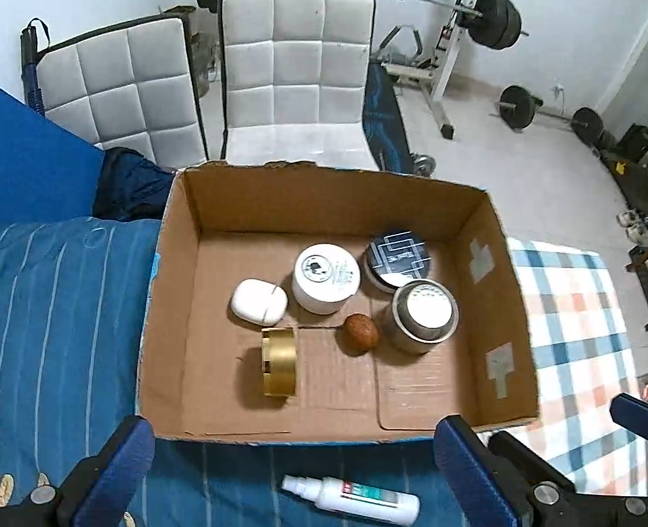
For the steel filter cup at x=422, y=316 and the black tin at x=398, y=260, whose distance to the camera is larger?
the black tin
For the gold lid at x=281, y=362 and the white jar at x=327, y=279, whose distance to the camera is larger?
the white jar
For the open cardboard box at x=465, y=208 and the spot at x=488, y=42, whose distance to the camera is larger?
the spot at x=488, y=42
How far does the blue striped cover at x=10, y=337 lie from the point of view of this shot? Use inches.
about 11.4 inches
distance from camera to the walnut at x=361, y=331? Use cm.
about 35.0 centimeters
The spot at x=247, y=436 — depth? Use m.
about 0.305 meters
